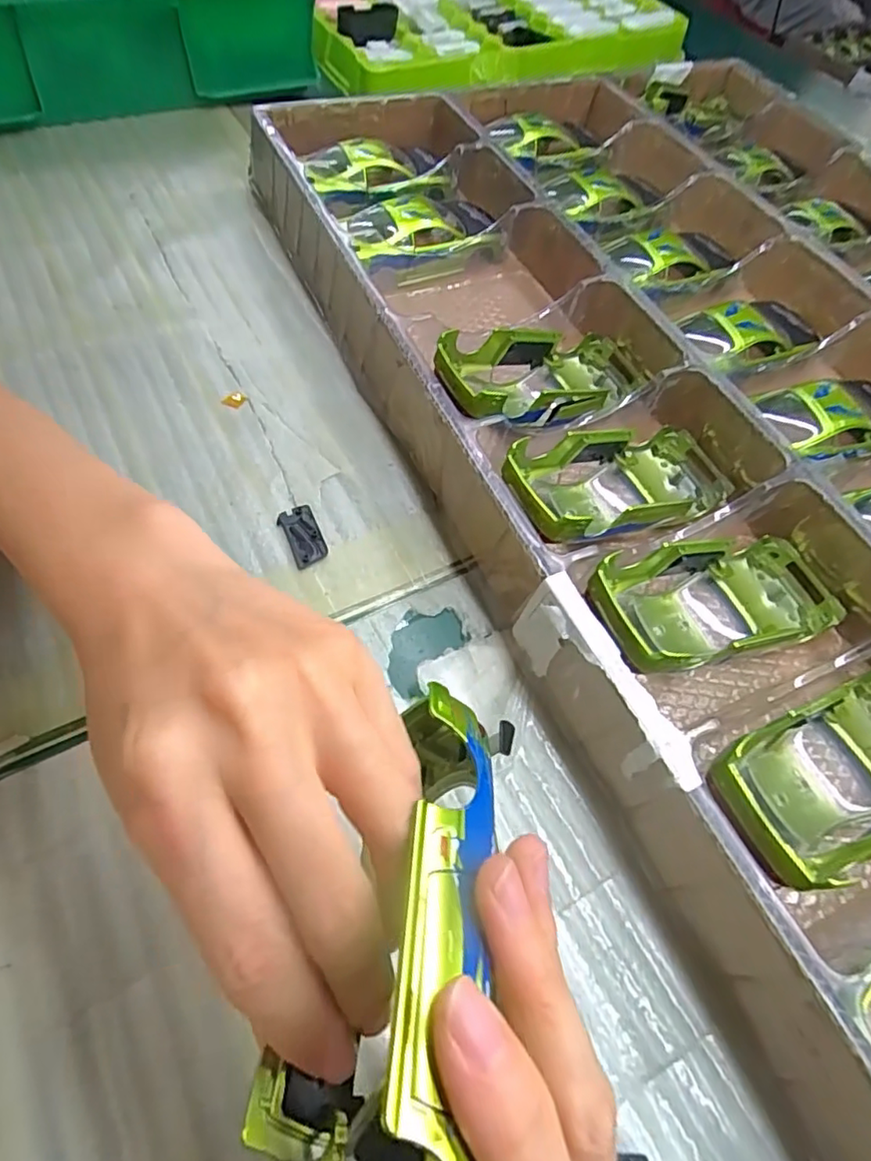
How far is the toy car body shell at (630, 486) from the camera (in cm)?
30.3
